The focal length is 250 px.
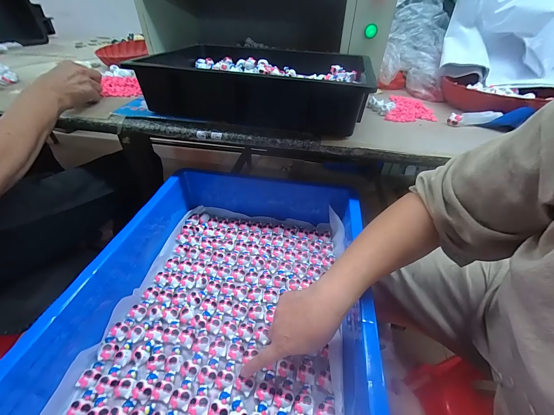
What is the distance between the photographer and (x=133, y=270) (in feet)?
1.58

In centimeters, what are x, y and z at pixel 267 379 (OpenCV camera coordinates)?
(-1.4, 23.8, 34.1)

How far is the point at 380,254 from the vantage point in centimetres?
30.3

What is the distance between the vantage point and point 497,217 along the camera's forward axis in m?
0.25

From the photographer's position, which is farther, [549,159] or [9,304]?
[9,304]

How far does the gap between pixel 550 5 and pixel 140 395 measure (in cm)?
105.9

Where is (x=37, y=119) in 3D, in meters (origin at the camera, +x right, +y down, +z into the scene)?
(-0.419, -0.154, 0.431)

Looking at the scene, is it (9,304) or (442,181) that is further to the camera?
(9,304)

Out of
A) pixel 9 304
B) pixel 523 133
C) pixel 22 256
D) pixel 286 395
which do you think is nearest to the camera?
pixel 523 133

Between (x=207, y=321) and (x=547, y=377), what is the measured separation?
0.39 metres

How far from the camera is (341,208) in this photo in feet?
1.84

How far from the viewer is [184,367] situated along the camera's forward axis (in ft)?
1.15

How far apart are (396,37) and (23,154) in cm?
86.3

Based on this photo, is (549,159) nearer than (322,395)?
Yes

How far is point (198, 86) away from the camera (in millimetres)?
445

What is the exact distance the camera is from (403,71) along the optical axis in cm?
69.1

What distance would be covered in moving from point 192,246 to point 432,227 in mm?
435

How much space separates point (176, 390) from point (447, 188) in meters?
0.43

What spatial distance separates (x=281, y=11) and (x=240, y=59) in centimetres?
28.6

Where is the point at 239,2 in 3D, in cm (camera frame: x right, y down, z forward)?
(-11.4, -62.1, 74.5)

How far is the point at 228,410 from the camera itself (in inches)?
12.50

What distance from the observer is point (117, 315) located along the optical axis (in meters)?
0.40

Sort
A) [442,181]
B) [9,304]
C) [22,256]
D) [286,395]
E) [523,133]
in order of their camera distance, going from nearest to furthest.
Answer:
[523,133] → [442,181] → [286,395] → [9,304] → [22,256]
